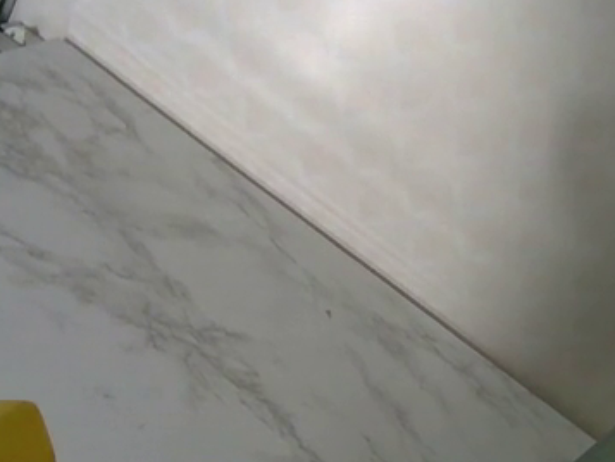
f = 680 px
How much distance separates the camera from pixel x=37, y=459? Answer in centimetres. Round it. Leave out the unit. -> 10
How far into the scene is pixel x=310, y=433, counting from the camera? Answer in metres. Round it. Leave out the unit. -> 0.45
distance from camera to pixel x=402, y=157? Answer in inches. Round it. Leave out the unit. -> 23
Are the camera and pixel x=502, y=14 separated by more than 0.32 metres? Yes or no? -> Yes
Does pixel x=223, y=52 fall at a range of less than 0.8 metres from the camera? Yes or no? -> Yes
